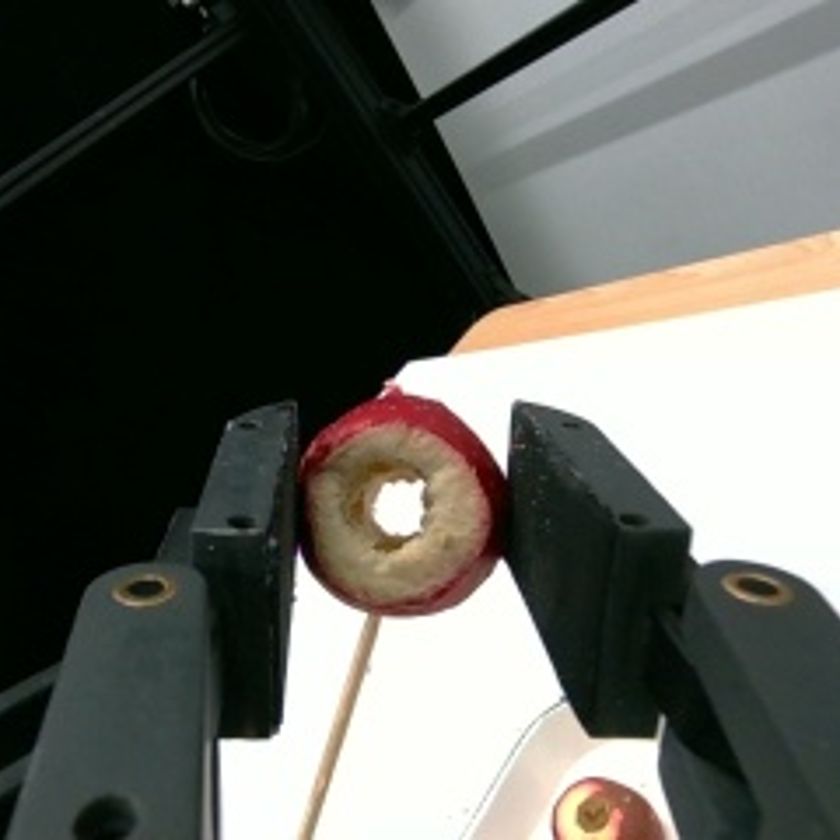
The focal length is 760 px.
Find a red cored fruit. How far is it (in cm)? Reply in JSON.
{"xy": [397, 442], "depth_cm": 8.8}
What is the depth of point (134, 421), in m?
1.349
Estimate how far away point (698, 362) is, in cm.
39.0
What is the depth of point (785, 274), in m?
0.426
